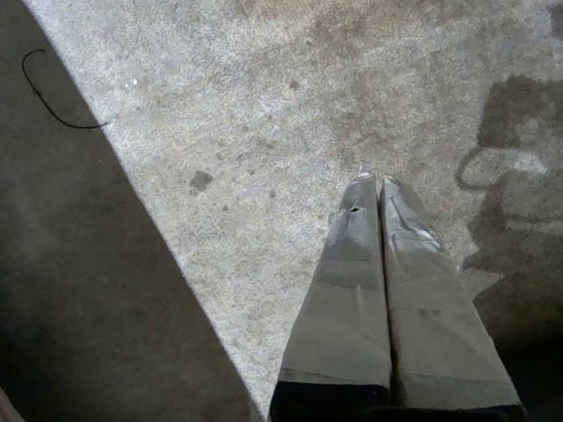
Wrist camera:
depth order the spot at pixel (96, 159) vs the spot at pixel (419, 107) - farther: The spot at pixel (96, 159)
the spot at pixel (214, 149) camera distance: 47 cm
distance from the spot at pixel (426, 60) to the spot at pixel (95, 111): 32 cm
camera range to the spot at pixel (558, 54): 38 cm
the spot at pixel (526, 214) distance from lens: 43 cm
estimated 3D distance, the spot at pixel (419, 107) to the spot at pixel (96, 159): 33 cm
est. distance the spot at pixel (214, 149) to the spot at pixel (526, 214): 32 cm
